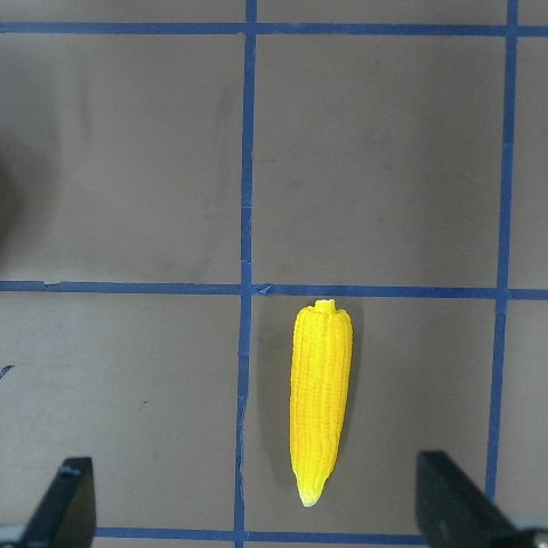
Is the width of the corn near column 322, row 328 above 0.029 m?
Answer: Yep
